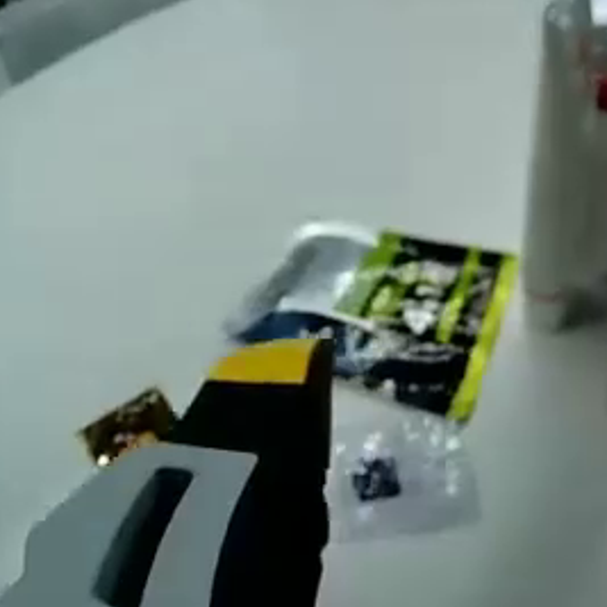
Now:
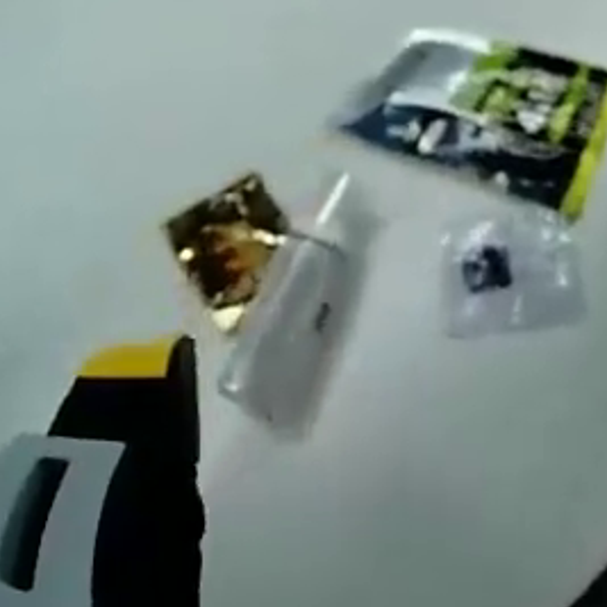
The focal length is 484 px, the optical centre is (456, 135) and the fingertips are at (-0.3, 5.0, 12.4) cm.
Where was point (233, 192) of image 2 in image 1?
[137, 404]
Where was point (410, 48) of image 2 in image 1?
[300, 246]
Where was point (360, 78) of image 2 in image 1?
[252, 281]
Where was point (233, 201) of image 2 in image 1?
[137, 413]
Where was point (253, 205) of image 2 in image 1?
[156, 417]
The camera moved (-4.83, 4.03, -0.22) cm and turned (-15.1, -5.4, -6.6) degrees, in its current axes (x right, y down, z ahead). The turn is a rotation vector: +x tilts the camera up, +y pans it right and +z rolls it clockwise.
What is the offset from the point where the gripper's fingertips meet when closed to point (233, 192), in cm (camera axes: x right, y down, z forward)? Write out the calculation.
Match in image 1: (137, 404)
Lens distortion: too large to triangulate
Depth by eye ~ 23.1 cm
Right of the camera ~ -11.6 cm
Down from the camera ~ 3.0 cm
From the fingertips = (right, down, depth) - fingertips = (-11.6, 3.0, 23.1) - (-0.3, 5.0, 12.4) = (-11.3, -2.0, 10.7) cm
Between the fingers? no
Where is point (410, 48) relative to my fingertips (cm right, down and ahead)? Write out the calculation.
Match in image 1: (300, 246)
Lens distortion: too large to triangulate
Depth by eye ~ 33.5 cm
Right of the camera = (x - centre x) * depth / focal length = (410 - 456) * 33.5 / 484 = -3.2 cm
Down from the camera = (y - centre y) * depth / focal length = (48 - 135) * 33.5 / 484 = -6.0 cm
From the fingertips = (right, down, depth) - fingertips = (-3.2, -6.0, 33.5) - (-0.3, 5.0, 12.4) = (-2.9, -11.0, 21.1) cm
Between the fingers? no
